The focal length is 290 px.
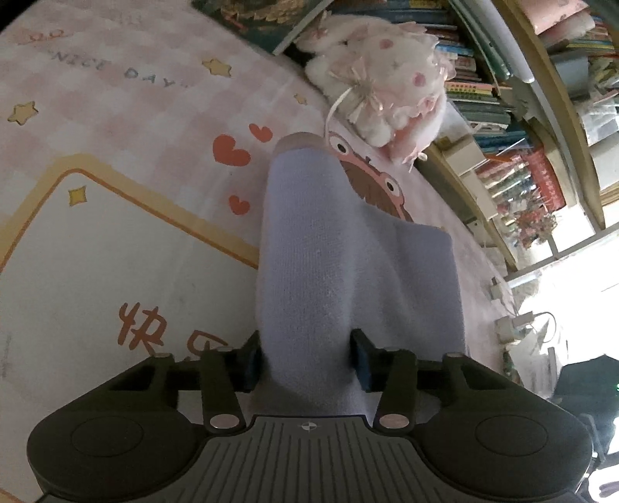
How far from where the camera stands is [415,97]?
0.993ft

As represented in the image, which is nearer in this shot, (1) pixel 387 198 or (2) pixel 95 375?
(2) pixel 95 375

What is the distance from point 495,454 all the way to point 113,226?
7.42 inches

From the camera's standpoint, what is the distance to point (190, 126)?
19.5 cm

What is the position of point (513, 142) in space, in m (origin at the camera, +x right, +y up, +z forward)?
(0.412, 0.252, 0.440)

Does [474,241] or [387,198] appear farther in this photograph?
[474,241]

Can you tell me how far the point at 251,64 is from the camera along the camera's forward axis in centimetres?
27.9

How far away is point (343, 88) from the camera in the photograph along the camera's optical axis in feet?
1.058

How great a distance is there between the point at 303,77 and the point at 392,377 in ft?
1.296

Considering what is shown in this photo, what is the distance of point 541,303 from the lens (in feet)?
2.674

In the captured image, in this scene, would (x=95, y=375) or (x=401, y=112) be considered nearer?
(x=95, y=375)

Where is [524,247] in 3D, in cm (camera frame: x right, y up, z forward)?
(55.5, 5.3, 60.3)

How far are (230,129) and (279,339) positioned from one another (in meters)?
0.186

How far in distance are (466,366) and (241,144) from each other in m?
0.223

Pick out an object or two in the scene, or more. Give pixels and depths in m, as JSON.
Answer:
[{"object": "pale lilac fleece garment", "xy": [310, 271], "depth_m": 0.135}, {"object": "pink cartoon bedspread", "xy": [116, 116], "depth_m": 0.154}]

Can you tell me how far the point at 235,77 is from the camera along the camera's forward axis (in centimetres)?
25.2

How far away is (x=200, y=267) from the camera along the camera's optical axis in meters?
0.163

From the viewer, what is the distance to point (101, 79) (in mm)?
151
